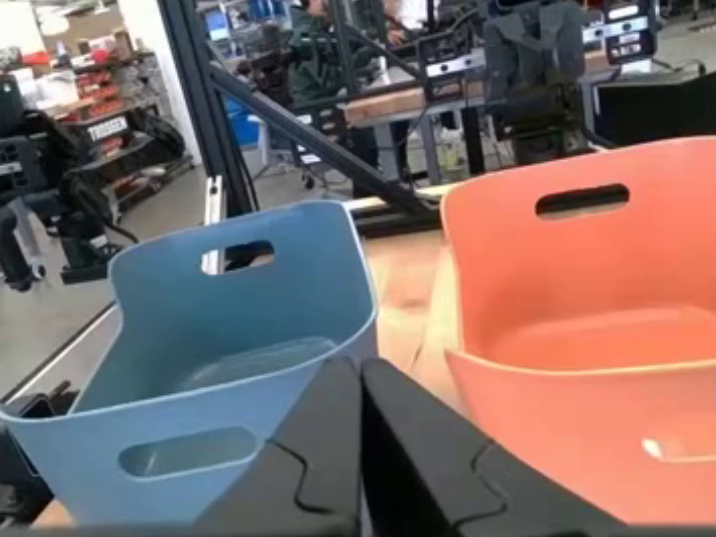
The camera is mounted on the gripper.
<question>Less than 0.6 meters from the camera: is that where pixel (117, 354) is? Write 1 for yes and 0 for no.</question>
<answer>1</answer>
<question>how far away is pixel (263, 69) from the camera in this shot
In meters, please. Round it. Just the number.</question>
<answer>2.92</answer>
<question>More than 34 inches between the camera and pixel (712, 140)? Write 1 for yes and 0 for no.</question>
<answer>0</answer>
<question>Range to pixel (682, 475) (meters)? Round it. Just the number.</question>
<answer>0.23</answer>
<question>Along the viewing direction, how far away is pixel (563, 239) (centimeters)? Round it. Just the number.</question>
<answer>48</answer>
